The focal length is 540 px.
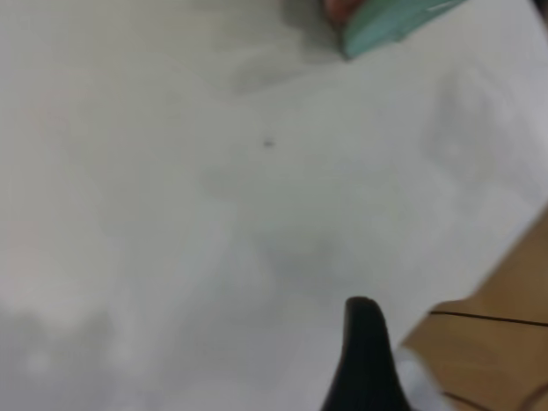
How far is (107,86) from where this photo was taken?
17.29 inches

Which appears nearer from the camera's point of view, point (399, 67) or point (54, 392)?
point (54, 392)

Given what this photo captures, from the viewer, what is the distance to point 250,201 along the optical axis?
488 millimetres

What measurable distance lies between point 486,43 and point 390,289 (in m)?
0.355

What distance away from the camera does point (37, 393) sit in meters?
0.385

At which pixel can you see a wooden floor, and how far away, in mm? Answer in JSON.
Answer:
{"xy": [496, 348], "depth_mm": 1699}

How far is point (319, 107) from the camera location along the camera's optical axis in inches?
21.31

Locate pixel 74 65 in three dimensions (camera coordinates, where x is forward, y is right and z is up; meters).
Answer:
(0.428, -0.156, 0.109)

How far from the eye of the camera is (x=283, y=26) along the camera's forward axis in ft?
1.750

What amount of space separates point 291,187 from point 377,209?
0.346ft

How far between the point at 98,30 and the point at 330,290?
1.001 feet

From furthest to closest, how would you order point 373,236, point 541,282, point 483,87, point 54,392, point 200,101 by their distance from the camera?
1. point 541,282
2. point 483,87
3. point 373,236
4. point 200,101
5. point 54,392

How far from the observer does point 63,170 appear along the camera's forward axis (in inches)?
16.29

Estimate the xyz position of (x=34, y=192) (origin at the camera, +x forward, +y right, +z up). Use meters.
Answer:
(0.402, -0.175, 0.010)

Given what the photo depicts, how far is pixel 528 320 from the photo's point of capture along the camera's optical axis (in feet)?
5.762

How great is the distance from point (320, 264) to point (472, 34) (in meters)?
0.374

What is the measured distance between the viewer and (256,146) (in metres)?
0.499

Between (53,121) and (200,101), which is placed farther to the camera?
(200,101)
